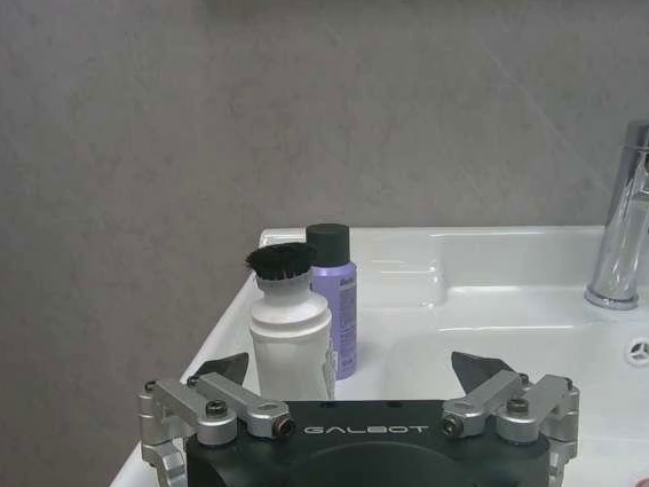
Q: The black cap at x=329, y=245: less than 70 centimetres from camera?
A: Yes
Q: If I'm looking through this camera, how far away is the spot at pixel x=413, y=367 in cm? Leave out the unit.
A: 40.1
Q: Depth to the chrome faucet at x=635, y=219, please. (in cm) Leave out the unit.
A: 42.6
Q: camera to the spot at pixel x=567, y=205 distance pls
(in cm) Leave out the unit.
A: 51.0
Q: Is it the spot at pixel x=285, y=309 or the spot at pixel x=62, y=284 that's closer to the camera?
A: spot at pixel x=285, y=309
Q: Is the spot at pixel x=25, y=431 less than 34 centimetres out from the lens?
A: No
